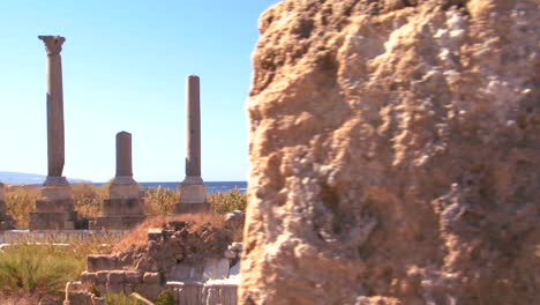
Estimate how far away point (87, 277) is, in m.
9.836
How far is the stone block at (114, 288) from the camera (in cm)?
967.2
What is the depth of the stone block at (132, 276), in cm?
970.3
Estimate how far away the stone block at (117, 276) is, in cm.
971.1
